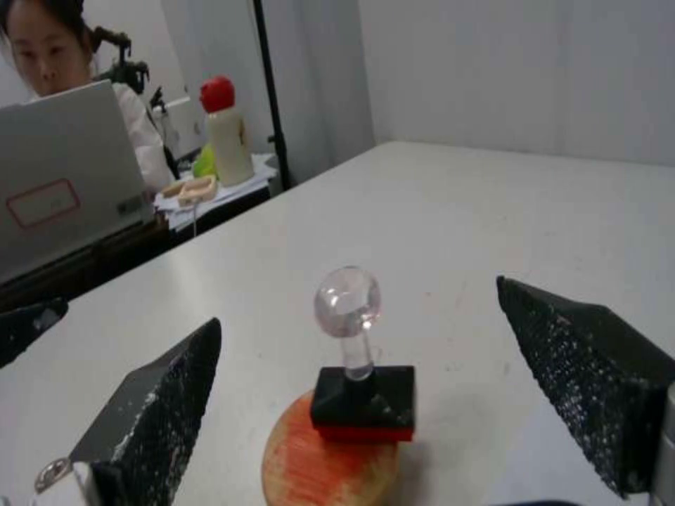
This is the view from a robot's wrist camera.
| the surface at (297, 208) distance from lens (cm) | 46 |
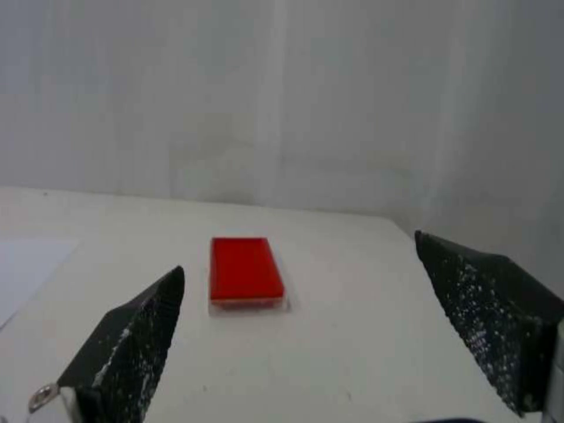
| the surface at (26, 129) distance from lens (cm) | 55 |
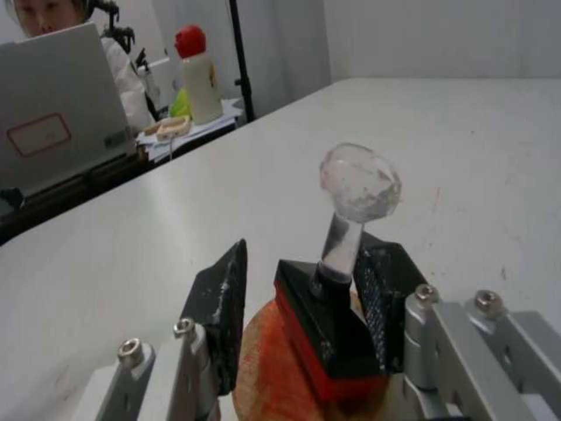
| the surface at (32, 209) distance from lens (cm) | 57 |
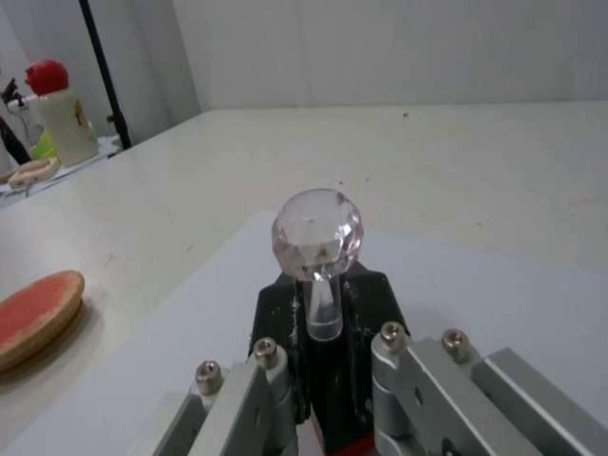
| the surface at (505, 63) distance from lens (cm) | 27 |
